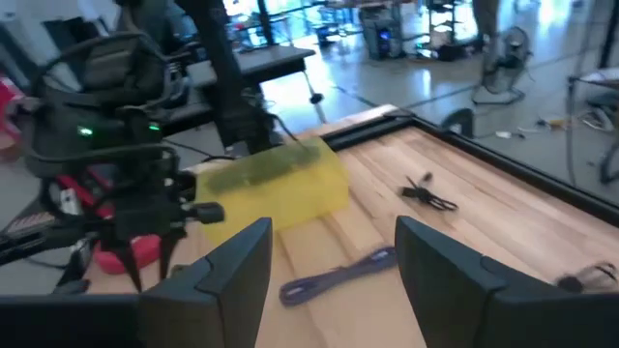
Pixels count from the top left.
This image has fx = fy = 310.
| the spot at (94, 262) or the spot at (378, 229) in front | the spot at (378, 229) |
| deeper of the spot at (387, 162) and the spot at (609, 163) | the spot at (609, 163) |
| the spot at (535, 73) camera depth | 10.0 feet |
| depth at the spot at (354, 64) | 16.0 feet |
